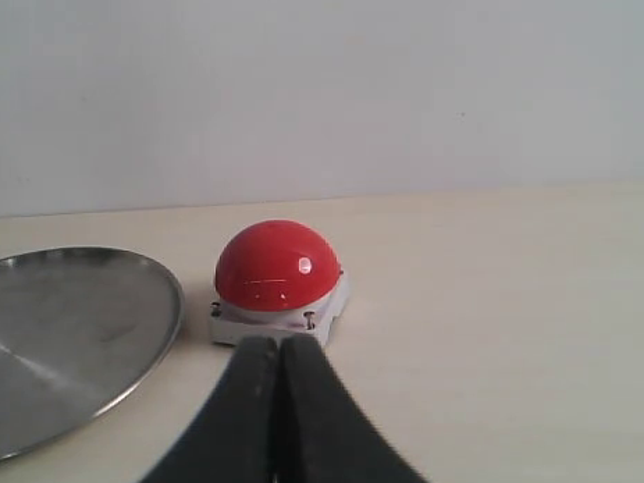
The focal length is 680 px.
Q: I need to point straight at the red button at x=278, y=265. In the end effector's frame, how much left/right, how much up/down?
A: right 0.6 centimeters, then down 13.5 centimeters
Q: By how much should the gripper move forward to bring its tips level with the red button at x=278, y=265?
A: about 31.8 centimeters
